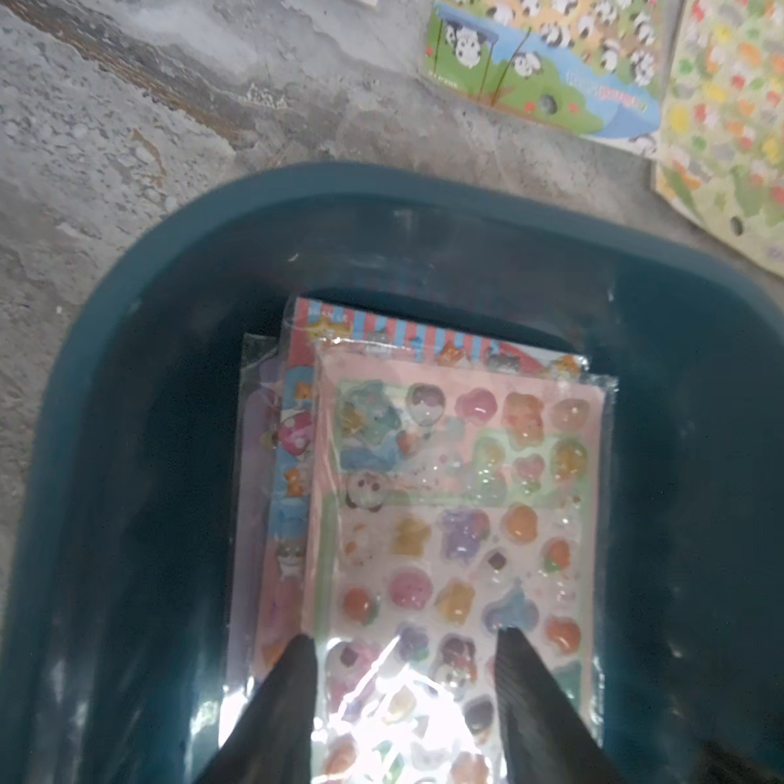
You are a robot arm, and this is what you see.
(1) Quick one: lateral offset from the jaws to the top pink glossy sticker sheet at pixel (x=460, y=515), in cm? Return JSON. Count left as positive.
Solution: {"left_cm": -1.4}
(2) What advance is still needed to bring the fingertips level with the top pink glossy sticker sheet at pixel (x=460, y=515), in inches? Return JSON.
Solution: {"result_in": 1.2}
